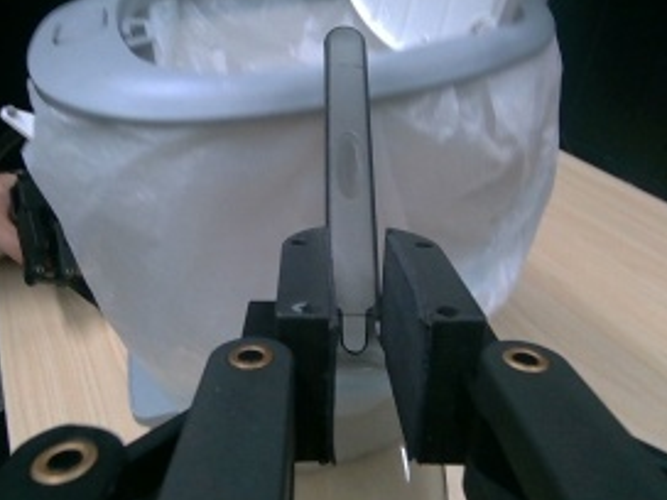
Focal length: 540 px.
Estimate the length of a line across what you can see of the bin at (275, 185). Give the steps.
True size ≈ 20.1 cm
Edges: (61, 226), (561, 66)
Size in the image = √((561 − 61)² + (226 − 66)²) = 525 px
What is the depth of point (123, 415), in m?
0.353
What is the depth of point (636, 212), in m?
0.501
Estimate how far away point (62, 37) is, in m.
0.210
